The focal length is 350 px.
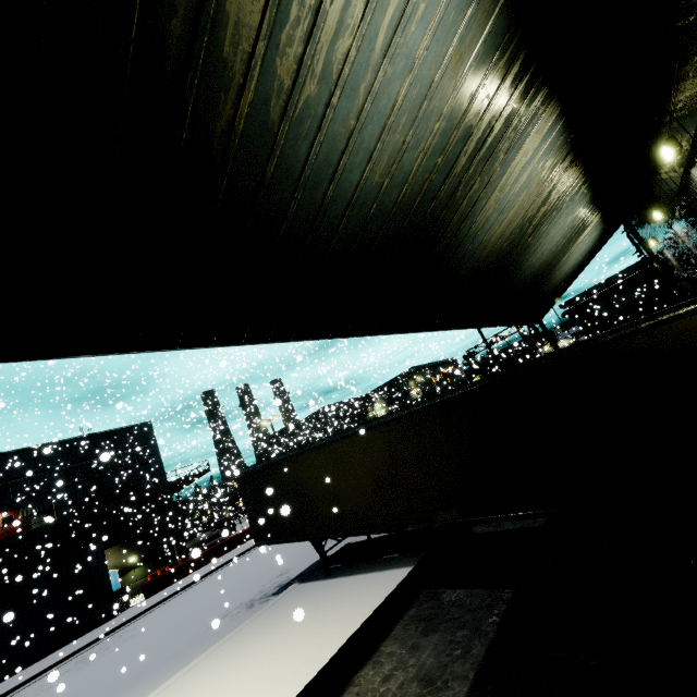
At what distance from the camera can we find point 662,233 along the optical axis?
39.4 ft

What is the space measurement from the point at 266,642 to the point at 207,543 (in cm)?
3647

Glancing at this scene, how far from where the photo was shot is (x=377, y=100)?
411 centimetres

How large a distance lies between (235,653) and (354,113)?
11.4 metres

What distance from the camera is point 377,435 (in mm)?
9148

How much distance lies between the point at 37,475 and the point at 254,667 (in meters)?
33.5

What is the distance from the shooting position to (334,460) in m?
10.2

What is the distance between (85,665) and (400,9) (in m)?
24.0

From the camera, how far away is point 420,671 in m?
5.91

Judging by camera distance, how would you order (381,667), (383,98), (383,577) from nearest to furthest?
(383,98), (381,667), (383,577)

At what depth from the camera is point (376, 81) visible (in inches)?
155

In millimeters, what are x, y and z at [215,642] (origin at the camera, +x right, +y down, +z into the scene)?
(-4109, 9040, 10734)

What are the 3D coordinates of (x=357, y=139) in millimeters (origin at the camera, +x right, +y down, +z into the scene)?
(114, -2562, 4281)

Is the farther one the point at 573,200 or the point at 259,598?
the point at 259,598

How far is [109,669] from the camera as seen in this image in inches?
514

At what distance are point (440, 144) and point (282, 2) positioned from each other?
307 cm

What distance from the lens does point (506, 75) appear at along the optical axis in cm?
527

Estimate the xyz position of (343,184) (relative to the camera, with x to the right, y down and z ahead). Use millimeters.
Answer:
(-64, -2155, 4582)

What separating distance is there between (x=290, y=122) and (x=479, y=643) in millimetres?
8322

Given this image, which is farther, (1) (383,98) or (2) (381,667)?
(2) (381,667)

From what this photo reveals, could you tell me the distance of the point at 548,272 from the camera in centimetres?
1446

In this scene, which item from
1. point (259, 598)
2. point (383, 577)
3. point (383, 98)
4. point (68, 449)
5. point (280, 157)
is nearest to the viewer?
point (280, 157)

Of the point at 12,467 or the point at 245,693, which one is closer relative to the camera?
the point at 245,693
